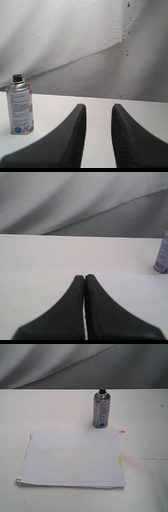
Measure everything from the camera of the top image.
the spray can at (20, 106) maximum length (centimetres): 16
